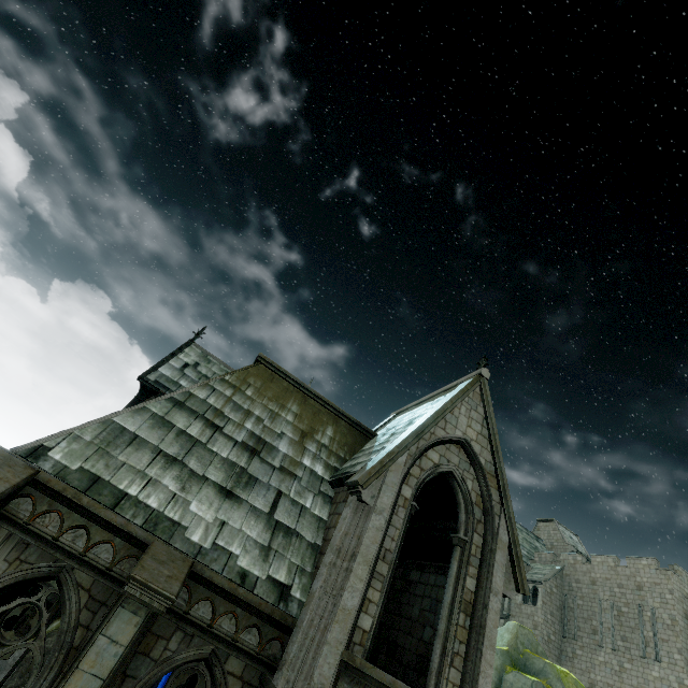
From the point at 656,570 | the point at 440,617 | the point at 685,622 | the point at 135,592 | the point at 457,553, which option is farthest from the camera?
the point at 656,570

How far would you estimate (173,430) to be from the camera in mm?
8688

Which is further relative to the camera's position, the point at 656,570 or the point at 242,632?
the point at 656,570

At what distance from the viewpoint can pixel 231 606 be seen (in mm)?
6887

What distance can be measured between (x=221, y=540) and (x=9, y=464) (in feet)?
13.7

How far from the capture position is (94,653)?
18.6 ft

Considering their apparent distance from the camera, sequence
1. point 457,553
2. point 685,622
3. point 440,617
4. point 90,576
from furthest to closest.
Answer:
point 685,622
point 457,553
point 440,617
point 90,576

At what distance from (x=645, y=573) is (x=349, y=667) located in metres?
37.3

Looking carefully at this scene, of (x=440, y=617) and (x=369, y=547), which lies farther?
(x=440, y=617)

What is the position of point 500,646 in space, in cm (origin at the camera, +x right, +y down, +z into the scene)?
(1149, 2223, 2527)

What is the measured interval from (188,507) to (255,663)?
130 inches

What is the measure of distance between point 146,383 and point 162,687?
43.9 ft

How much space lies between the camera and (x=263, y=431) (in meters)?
10.3

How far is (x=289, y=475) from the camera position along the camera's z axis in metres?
9.77

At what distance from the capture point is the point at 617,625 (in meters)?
29.1

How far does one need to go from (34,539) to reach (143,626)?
8.27 ft

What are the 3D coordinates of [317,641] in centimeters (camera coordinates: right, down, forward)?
(-51, 572, 662)

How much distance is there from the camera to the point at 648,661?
26.3 metres

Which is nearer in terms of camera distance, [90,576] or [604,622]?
[90,576]

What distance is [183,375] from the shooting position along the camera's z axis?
42.6 feet

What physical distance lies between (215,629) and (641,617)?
38.6m

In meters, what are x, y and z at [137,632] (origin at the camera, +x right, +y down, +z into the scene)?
(-3.63, 5.07, 6.04)

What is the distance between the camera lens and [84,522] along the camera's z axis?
6.46 meters
